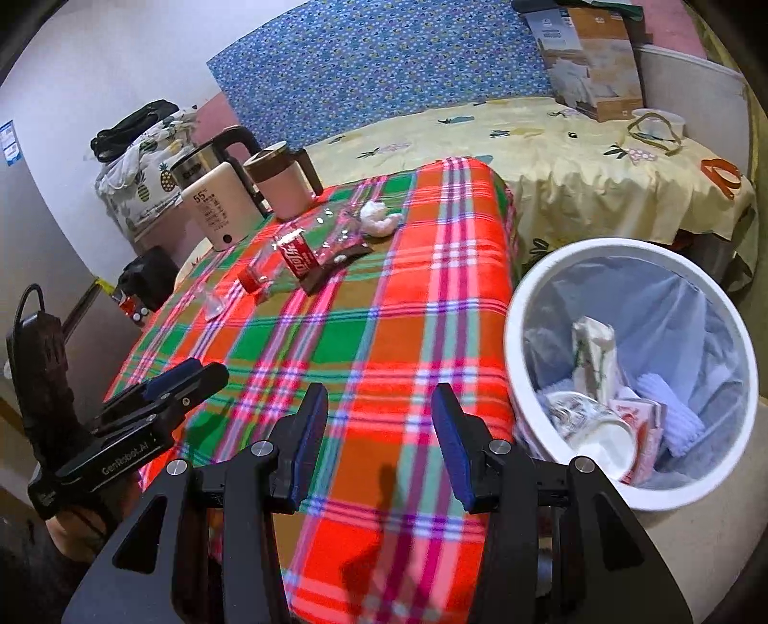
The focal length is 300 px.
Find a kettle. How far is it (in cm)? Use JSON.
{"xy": [276, 170], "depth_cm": 43.3}
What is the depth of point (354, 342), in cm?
24.3
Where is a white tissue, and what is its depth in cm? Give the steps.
Location: (377, 224)
Endpoints: (360, 210), (394, 230)
Span in pixels = √((394 − 360)² + (230 − 210)²) = 39 px
Real span ≈ 4.5 cm
Depth = focal length × real span / span in pixels = 300 × 4.5 / 39 = 34.6 cm
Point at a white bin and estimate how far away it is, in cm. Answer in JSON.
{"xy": [547, 443], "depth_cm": 13.3}
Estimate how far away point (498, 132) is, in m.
0.740
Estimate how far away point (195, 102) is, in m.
1.024
